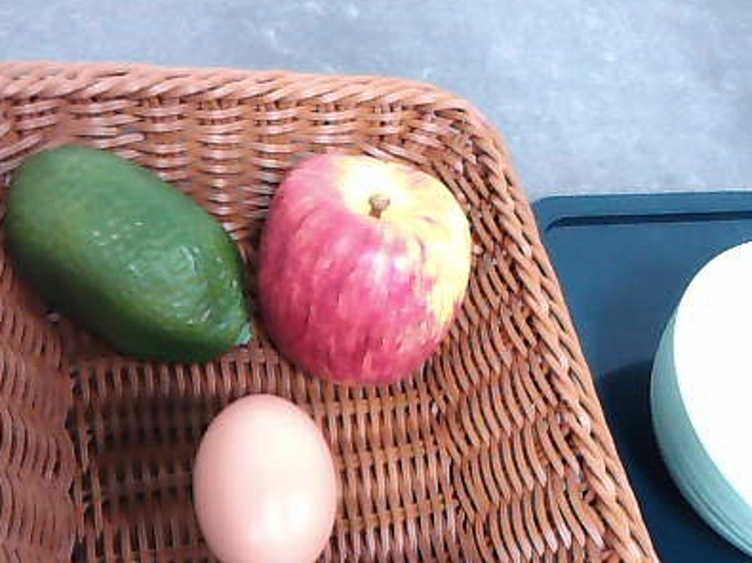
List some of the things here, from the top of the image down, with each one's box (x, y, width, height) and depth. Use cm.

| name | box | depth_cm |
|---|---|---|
| green avocado | [4, 145, 247, 216] | 26.0 |
| red apple | [257, 154, 215, 230] | 26.1 |

